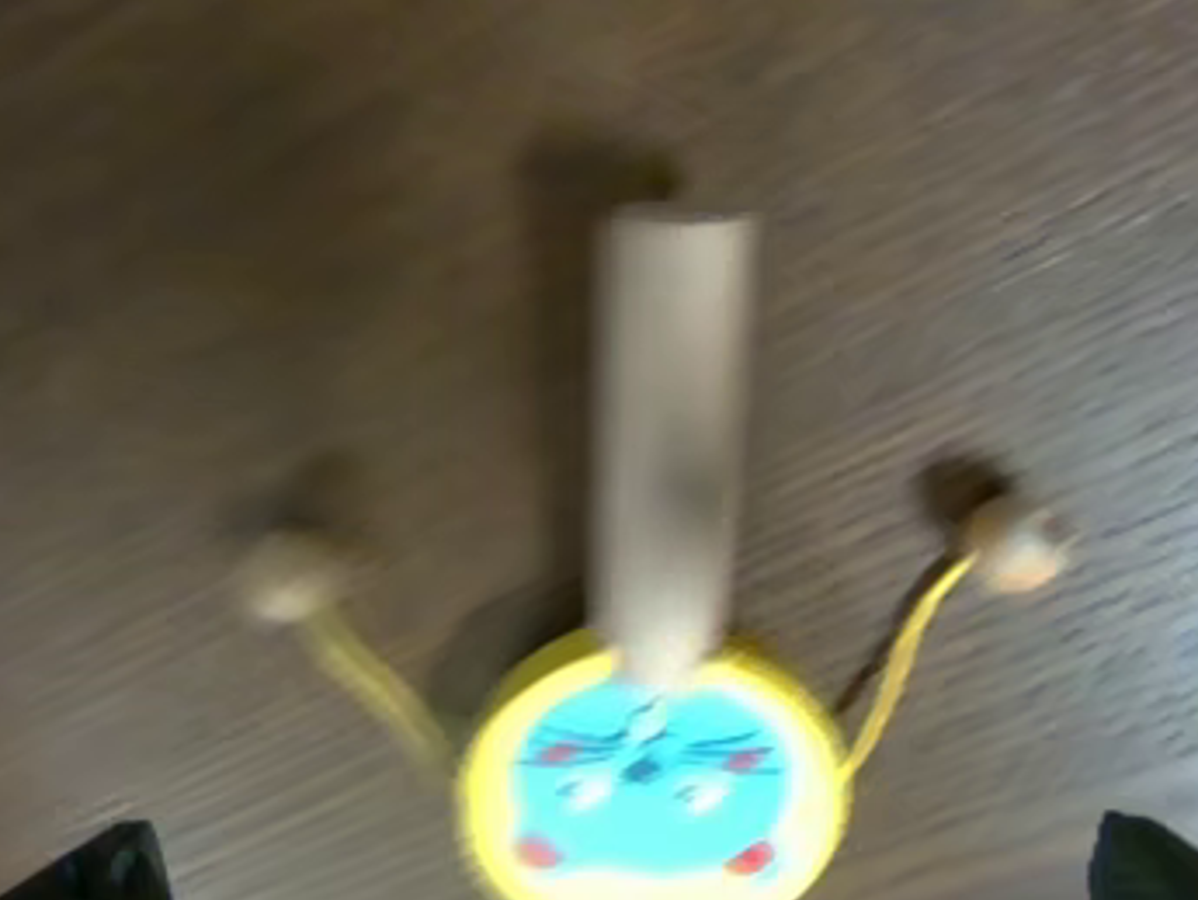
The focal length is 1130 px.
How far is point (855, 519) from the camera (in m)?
0.146
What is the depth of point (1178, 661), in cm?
15.0
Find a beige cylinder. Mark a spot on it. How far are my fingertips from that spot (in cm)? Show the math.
Where the fingertips would meet: pixel (598, 886), depth ≈ 9.5 cm
Beige cylinder: pixel (675, 251), depth ≈ 12.8 cm
Forward = object depth - fingertip depth = 12.8 - 9.5 = 3.3 cm
Right of the fingertips ≈ 0.9 cm
Down from the fingertips ≈ -6.0 cm
Distance = √(forward² + right² + down²) = √(3.3² + 0.9² + (-6.0)²) = 6.9 cm
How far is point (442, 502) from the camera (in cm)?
14.9
